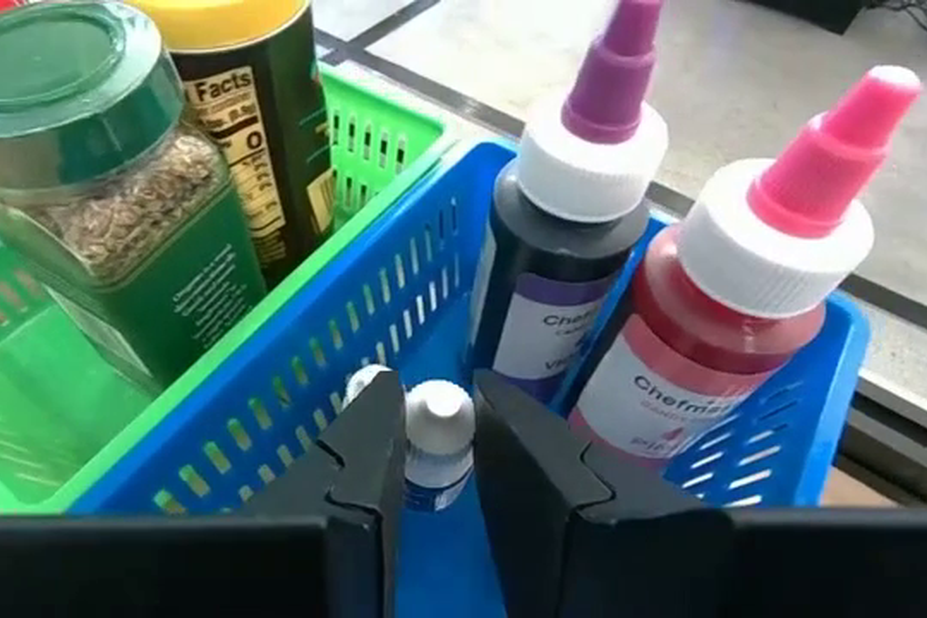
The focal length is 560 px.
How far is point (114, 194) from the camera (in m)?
0.109
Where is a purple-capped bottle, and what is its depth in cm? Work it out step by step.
Pixel: (567, 213)
Endpoints: (517, 158), (646, 226)
Size in the image = √((646 - 517)² + (226 - 158)²) = 146 px
Real size ≈ 3.2 cm
Distance = focal length · real size / size in the image = 560 · 3.2 / 146 = 12.3 cm
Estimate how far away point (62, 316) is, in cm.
19.7
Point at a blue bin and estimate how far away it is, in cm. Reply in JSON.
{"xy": [376, 311], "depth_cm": 16.0}
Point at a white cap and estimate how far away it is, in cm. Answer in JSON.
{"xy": [766, 272], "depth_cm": 9.3}
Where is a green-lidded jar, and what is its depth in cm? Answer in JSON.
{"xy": [45, 93], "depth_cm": 9.4}
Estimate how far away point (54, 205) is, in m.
0.104
